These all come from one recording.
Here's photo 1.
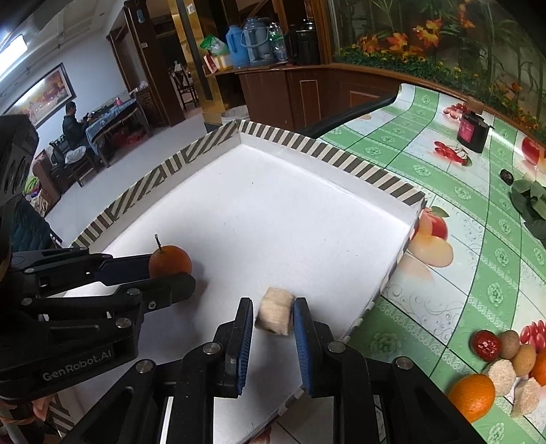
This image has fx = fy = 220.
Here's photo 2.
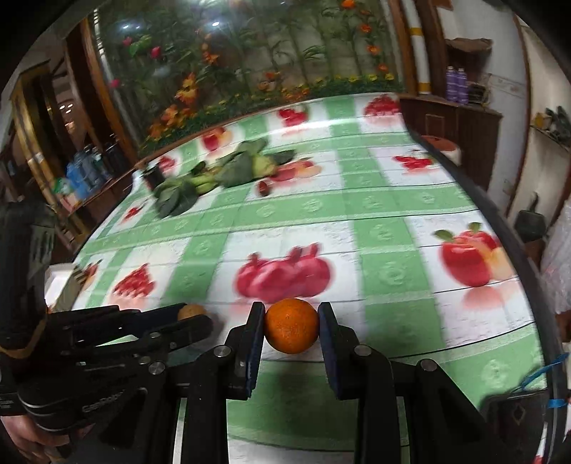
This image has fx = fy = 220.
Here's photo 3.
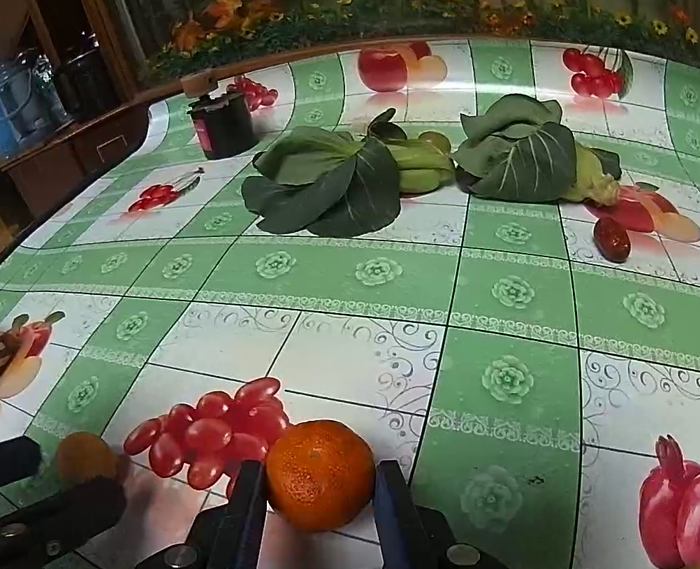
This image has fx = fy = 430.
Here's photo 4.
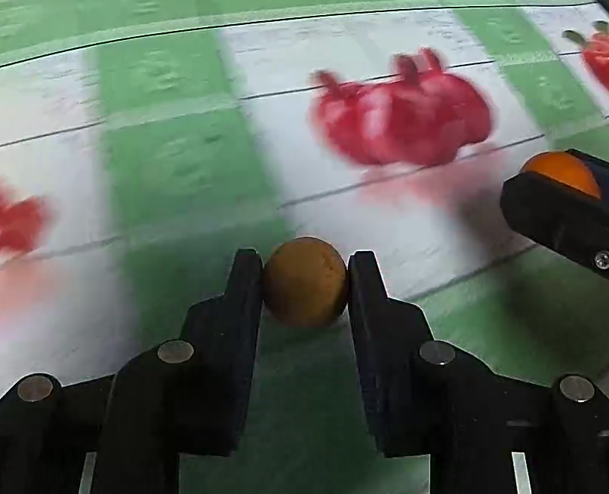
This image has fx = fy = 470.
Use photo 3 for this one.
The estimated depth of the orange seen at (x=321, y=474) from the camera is 10.6 centimeters.
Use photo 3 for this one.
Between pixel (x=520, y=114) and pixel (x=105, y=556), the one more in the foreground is pixel (x=105, y=556).
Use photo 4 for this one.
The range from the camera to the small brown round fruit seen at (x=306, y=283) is 11.6 centimeters.
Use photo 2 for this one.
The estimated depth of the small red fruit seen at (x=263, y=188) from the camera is 29.0 centimeters.
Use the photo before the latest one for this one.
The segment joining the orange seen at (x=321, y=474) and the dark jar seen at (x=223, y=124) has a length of 36.8 centimeters.
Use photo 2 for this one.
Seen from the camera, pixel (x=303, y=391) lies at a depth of 12.2 centimeters.
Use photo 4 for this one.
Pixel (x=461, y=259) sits 16.8 centimeters from the camera.
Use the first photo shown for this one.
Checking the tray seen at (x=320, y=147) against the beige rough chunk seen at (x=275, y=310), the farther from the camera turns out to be the tray.
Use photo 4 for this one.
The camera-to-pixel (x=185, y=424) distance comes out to 7.5 centimeters.
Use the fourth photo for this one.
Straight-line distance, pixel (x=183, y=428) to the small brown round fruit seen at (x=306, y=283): 5.2 centimeters.
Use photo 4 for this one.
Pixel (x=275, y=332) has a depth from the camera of 14.6 centimeters.
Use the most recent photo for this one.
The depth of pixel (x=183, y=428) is 7.5 centimeters.
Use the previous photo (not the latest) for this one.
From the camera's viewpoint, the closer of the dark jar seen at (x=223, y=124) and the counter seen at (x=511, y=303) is the counter.
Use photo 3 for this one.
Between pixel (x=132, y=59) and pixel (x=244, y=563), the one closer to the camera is pixel (x=244, y=563).
